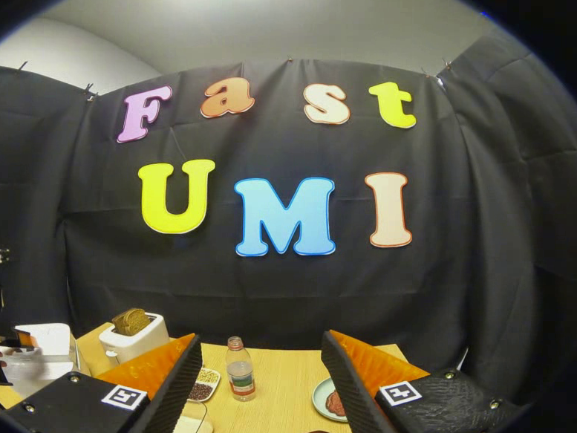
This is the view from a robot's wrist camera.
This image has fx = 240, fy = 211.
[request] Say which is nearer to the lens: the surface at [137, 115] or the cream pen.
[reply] No cream pen in view, so I can't say.
[request] how far is it the surface at [408, 128] to the wooden table at [287, 380]
[centimeters]
[reply] 105 cm
[request] Range to the surface at [144, 207]? [centimeters]
[reply] 80 cm
[request] Give a pixel on a small bottle, and its distance along the optical axis in centimeters.
[reply] [240, 376], 38 cm
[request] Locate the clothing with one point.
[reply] I'd need a view that shows the clothing, and this one doesn't.
